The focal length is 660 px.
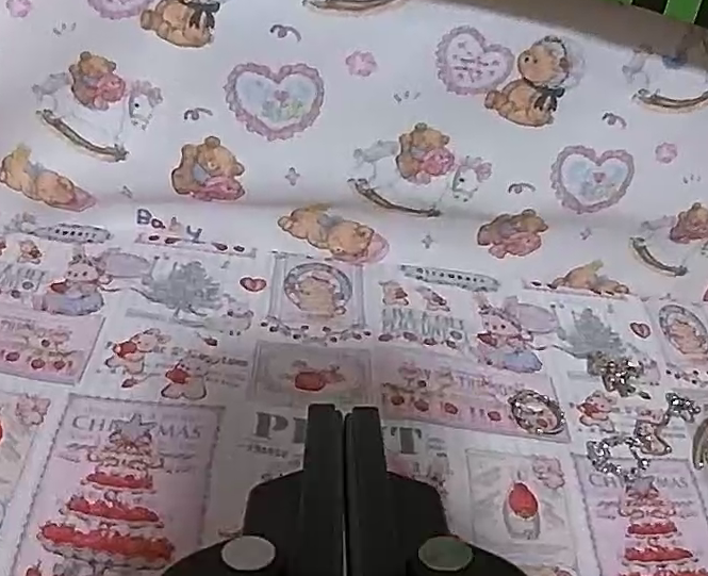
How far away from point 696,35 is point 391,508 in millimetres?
221

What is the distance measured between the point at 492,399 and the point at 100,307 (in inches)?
5.95

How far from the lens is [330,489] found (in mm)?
95

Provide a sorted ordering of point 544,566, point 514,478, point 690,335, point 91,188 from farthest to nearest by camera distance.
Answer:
point 690,335 → point 91,188 → point 514,478 → point 544,566

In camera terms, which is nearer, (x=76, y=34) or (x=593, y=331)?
(x=76, y=34)

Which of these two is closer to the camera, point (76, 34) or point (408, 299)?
point (76, 34)

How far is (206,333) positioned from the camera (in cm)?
23.5

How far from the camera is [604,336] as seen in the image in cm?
27.3

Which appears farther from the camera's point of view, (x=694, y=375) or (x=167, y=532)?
(x=694, y=375)

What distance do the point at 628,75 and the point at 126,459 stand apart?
0.735 feet

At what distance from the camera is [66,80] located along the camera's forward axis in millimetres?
228

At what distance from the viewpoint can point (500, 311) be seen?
0.899 ft

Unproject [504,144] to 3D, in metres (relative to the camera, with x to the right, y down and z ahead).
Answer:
(0.059, -0.056, 0.246)

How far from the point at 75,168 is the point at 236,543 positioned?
0.216 meters

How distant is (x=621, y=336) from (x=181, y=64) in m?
0.216

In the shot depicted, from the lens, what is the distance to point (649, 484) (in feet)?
0.695

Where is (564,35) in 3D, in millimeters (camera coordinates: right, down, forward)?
(78, -92, 219)

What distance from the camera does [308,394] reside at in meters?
0.218

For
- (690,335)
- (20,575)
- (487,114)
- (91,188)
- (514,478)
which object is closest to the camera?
(20,575)

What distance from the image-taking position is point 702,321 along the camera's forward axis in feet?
0.949

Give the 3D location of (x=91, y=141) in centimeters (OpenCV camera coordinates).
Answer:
(-10.7, -5.9, 24.6)

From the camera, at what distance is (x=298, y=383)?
0.727 ft

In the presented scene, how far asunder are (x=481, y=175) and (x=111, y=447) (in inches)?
6.71
